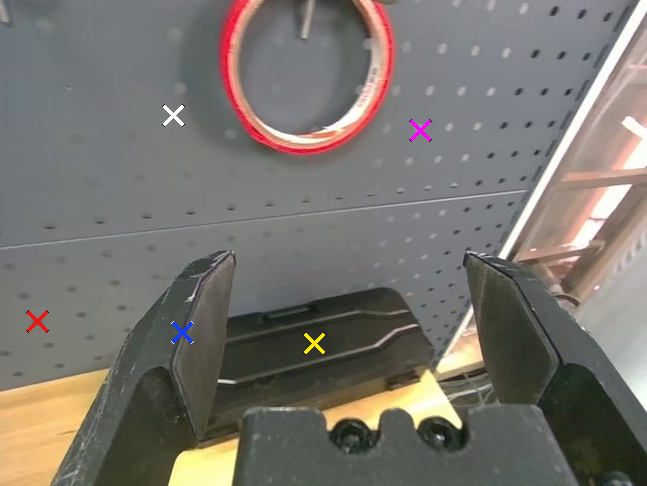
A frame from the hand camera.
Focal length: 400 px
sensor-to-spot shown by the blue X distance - 3.2 inches
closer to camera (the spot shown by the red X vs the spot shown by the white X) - the spot shown by the white X
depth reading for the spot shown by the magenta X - 10.7 inches
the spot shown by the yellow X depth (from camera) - 12.0 inches
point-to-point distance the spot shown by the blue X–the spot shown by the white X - 6.2 inches
